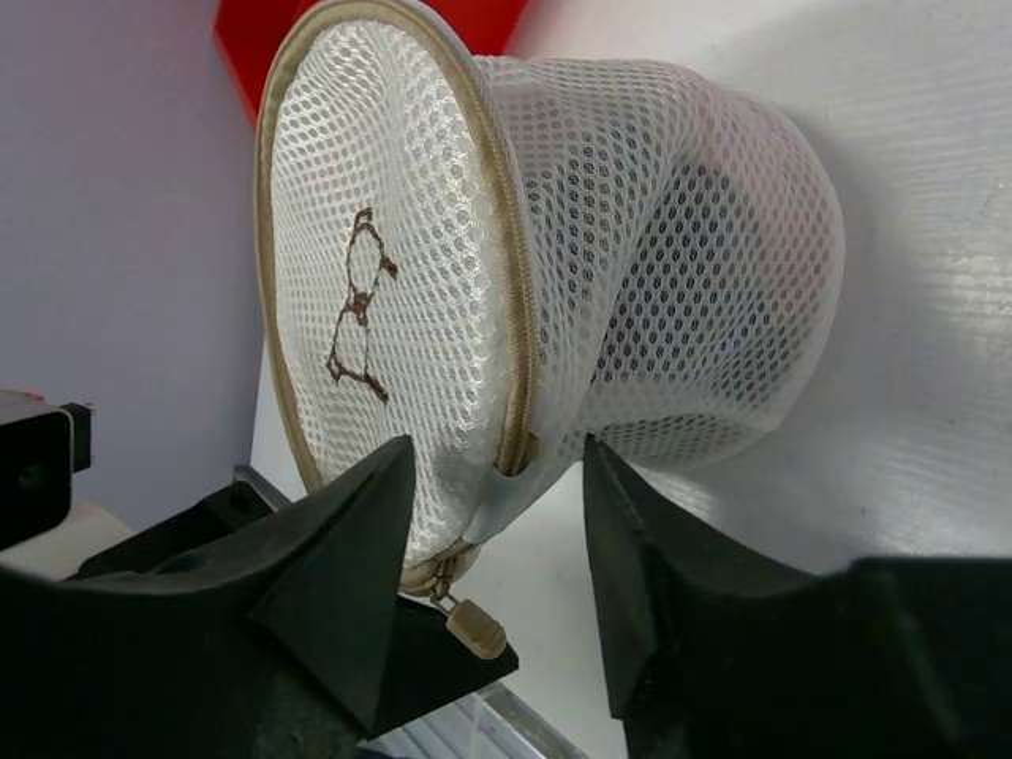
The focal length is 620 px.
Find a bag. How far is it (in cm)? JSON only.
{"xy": [522, 256], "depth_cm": 12.6}
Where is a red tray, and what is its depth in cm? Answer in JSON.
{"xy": [250, 27], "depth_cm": 66.0}
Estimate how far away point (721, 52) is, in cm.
27.2
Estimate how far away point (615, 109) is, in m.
0.149
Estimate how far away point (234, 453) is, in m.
0.736
